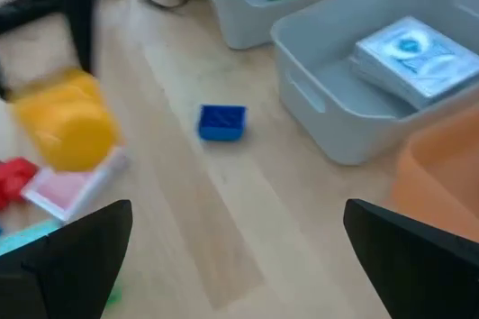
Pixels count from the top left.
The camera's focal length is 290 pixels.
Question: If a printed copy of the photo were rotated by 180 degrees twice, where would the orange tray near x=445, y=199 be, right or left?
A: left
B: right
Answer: B

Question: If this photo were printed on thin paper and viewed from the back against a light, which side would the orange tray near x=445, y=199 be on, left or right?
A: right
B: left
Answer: B

